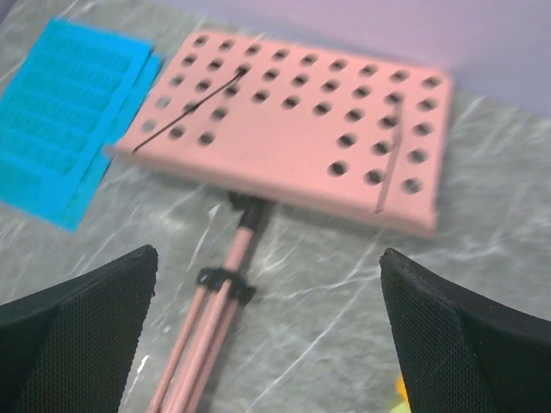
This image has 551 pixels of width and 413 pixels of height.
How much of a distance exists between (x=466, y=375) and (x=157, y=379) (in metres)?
0.468

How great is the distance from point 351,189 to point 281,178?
8.1 centimetres

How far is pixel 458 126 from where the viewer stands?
498 millimetres

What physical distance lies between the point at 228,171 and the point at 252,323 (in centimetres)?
19.3

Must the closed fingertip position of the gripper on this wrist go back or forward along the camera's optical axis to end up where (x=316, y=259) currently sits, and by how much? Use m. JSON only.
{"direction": "forward", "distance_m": 0.329}

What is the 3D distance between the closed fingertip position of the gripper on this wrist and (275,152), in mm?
320

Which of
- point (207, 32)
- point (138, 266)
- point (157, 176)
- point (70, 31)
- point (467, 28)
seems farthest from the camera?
point (70, 31)

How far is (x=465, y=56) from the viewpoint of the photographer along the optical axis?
0.459 meters

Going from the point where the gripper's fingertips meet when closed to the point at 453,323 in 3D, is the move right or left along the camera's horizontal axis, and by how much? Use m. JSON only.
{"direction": "right", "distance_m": 0.043}

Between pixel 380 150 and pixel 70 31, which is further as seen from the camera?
pixel 70 31

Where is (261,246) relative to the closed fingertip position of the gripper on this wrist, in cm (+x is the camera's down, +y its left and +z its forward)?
(3.4, 1.5, 34.2)

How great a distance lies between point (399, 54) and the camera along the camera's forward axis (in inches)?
20.02

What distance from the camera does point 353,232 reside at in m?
0.480

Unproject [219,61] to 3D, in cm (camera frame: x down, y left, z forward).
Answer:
(-21.4, 8.2, 54.9)

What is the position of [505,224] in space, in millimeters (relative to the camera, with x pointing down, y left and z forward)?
(22, -287, 458)

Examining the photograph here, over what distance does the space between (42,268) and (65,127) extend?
21.5 cm

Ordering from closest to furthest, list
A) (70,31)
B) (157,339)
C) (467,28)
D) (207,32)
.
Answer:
(467,28)
(157,339)
(207,32)
(70,31)

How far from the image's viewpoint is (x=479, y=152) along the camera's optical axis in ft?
1.591

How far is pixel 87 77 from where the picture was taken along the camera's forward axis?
0.594 meters

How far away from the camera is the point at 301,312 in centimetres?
46.4

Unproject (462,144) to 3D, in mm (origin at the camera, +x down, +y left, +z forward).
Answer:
(-83, -249, 491)

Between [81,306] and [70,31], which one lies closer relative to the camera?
[81,306]

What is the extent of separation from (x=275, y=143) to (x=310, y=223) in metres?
0.114

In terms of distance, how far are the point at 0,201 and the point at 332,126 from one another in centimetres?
50.1

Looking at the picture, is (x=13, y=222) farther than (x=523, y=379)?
Yes

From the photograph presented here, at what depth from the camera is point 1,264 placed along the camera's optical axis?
53.2cm

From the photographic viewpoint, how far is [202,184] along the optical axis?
524mm
